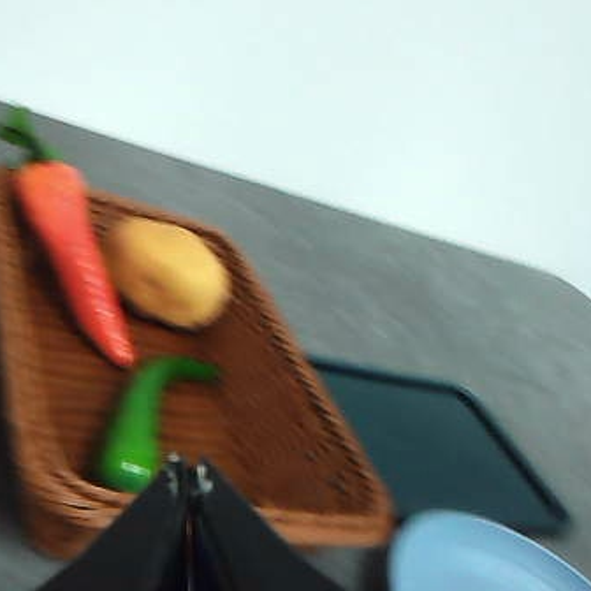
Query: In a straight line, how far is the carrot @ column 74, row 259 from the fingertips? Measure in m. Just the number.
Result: 0.354
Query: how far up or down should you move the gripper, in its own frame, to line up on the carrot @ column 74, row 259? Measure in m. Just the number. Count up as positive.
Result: -0.058
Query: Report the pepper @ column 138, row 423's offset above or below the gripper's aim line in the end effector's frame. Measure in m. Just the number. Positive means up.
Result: -0.113
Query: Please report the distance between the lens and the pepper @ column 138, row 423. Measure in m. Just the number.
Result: 0.397
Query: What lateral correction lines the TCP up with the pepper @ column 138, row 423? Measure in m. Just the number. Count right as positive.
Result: -0.025
